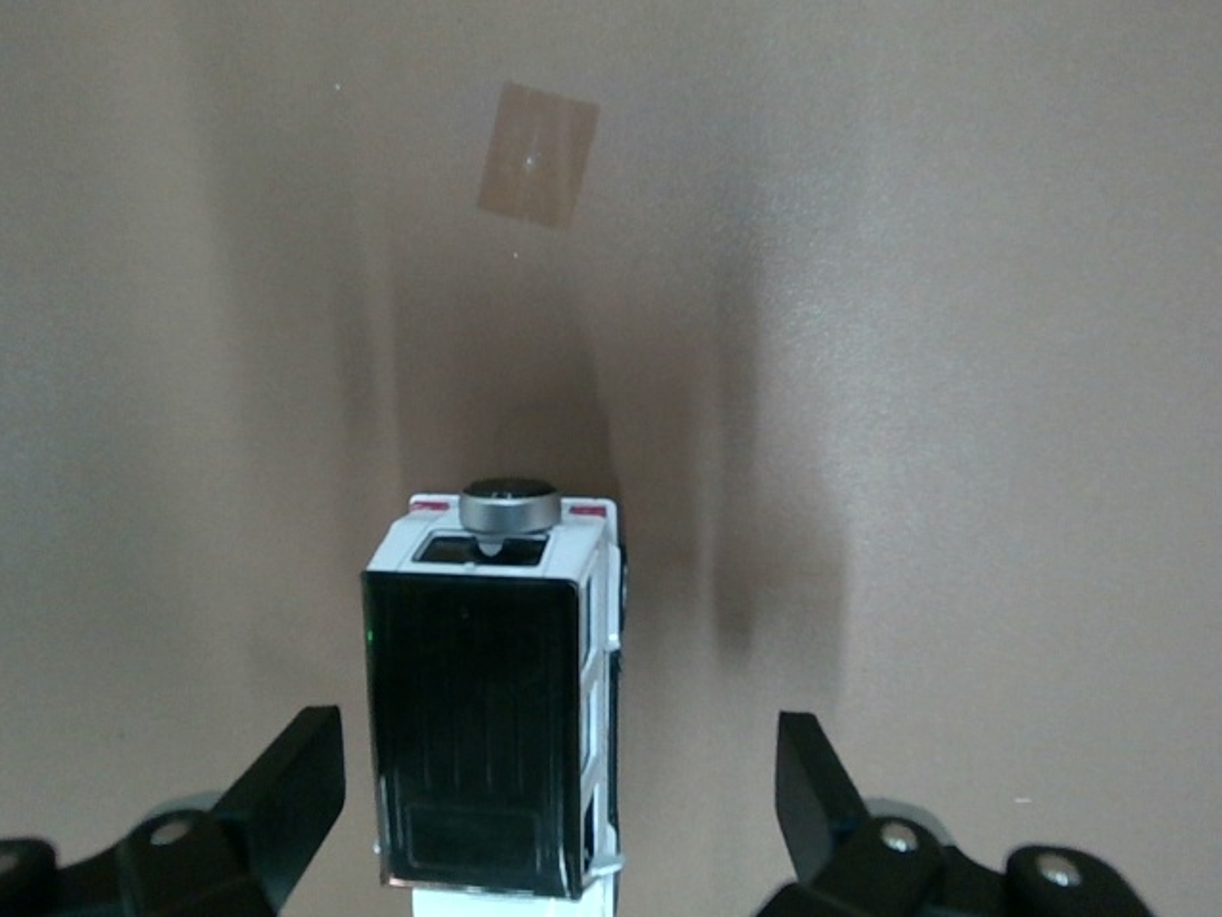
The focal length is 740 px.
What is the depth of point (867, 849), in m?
0.102
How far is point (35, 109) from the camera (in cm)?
17.8
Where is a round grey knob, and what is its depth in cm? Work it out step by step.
Pixel: (499, 505)
Edges: (461, 506), (560, 506)
Size in the image = 560 - 461 = 99 px
Actual size ≈ 2.1 cm
Distance from the camera = focal length · actual size / size in the image = 740 · 2.1 / 99 = 15.7 cm
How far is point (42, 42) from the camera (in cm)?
17.5
